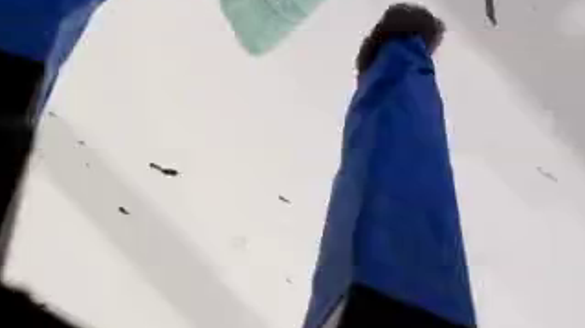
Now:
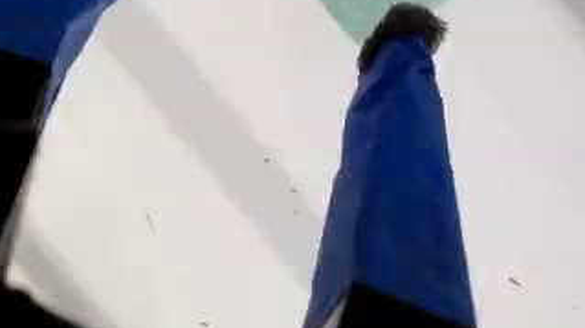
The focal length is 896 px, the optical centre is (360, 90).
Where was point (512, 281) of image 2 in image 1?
[282, 197]
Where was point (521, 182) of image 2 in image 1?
[258, 85]
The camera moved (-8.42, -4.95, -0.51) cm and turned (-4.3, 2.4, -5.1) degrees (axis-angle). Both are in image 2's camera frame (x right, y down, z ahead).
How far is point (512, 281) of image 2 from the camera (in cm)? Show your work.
Same point in image 1: (282, 197)
Lens distortion: small
Without the rotation = (282, 197) rotated by (4.3, -2.4, 5.1) degrees = (238, 121)
Disparity in x = 238 − 512 = -274 px
Pixels from centre = 238 − 360 = -122 px
Depth = (focal length × move right − pixels from centre × move ahead) ÷ disparity = (896 × (-8.42) − (-122) × (-0.51)) ÷ (-274) = (-7544.32 − 62.22) ÷ (-274) = -7606.54 ÷ (-274) = 27.8 cm
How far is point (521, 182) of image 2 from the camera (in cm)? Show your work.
Same point in image 1: (258, 85)
Lens distortion: small
Without the rotation = (258, 85) rotated by (4.3, -2.4, 5.1) degrees = (223, 7)
Disparity in x = 223 − 521 = -298 px
Pixels from centre = 223 − 360 = -137 px
Depth = (focal length × move right − pixels from centre × move ahead) ÷ disparity = (896 × (-8.42) − (-137) × (-0.51)) ÷ (-298) = (-7544.32 − 69.87) ÷ (-298) = -7614.19 ÷ (-298) = 25.6 cm
